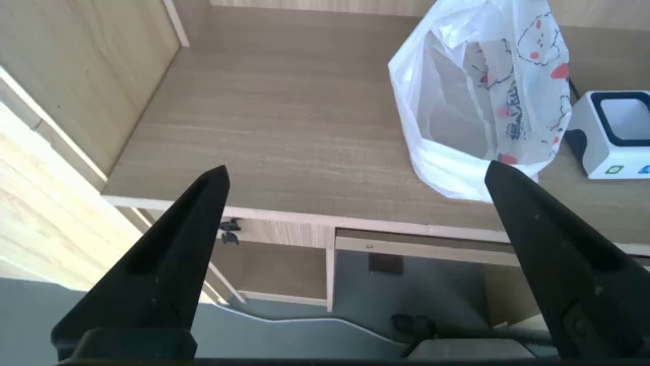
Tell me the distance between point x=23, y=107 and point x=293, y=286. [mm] 736 mm.
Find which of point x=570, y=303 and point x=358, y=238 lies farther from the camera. Point x=358, y=238.
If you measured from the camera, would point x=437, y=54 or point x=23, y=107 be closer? Point x=23, y=107.
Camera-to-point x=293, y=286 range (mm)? 945 mm.
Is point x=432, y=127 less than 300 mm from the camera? No.
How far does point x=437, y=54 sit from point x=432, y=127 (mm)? 161 mm.
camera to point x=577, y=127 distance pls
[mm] 465 mm.
